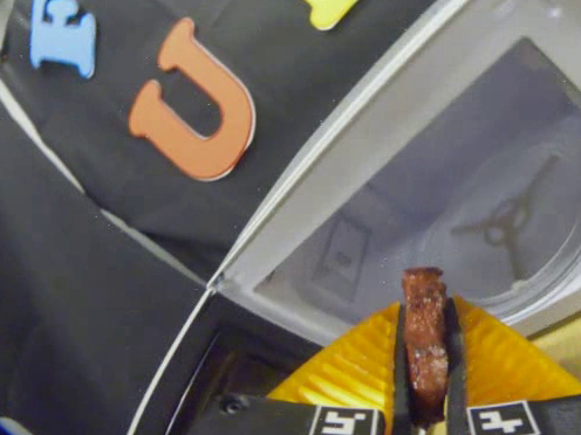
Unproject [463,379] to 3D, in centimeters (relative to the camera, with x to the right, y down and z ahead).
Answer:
(4.0, 5.0, 8.2)

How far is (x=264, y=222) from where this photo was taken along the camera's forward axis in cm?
24.0

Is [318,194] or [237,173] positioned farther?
[237,173]

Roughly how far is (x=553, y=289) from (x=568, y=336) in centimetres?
5.3

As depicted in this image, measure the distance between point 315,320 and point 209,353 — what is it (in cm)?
9.2

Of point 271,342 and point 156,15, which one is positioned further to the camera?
point 156,15

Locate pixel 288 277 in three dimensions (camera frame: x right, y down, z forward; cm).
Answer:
(-0.3, 5.6, 30.7)

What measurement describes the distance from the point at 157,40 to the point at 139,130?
0.822 ft

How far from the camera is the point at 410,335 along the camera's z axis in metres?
0.10

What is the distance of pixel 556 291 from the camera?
0.23 m

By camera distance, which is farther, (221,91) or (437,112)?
(221,91)

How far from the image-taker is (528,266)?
27.0 cm

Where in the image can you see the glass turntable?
(530, 226)

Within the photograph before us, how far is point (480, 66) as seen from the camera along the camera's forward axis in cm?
12.7

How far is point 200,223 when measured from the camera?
37.04 inches

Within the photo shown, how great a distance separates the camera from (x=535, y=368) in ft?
0.26

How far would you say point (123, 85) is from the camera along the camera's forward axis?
809 mm

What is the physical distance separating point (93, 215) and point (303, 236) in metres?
0.94
